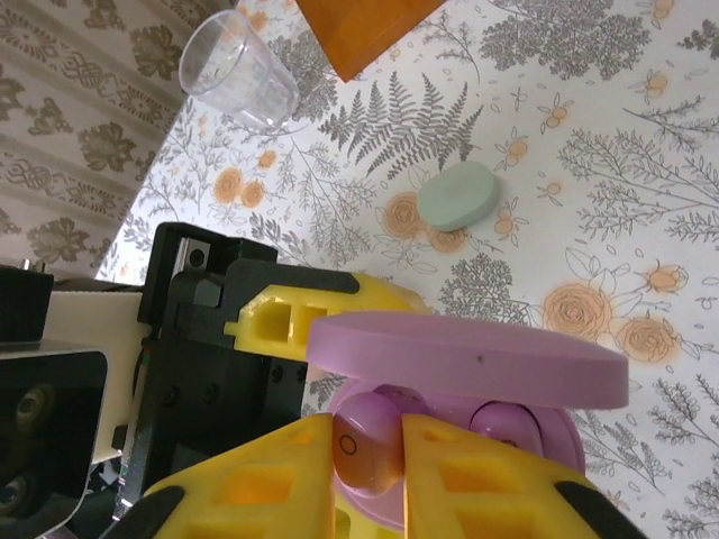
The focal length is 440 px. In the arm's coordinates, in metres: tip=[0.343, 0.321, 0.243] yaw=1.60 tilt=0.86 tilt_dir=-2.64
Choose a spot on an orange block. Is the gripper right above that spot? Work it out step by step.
Orange block: at (355, 30)
Where the gripper would land: (368, 436)
Offset right in the image: about -0.110 m
Offset up in the image: about 0.347 m
Image right, in the arm's axes = (cos(yaw), sin(yaw)) = (cos(1.60), sin(1.60)) = (-0.029, 1.000)
Image up, in the arm's axes = (-sin(yaw), cos(yaw)) = (-1.000, -0.029)
Move = offset right * image right + offset up * image up = -0.110 * (-0.029, 1.000) + 0.347 * (-1.000, -0.029) = (-0.344, -0.120) m
Goal = tip + move = (0.343, 0.321) + (-0.344, -0.120) = (-0.001, 0.201) m
Distance to move = sqrt((-0.344)^2 + (-0.120)^2) = 0.364 m
Lined up (within 0.02 m)? 0.364 >= 0.02, so no
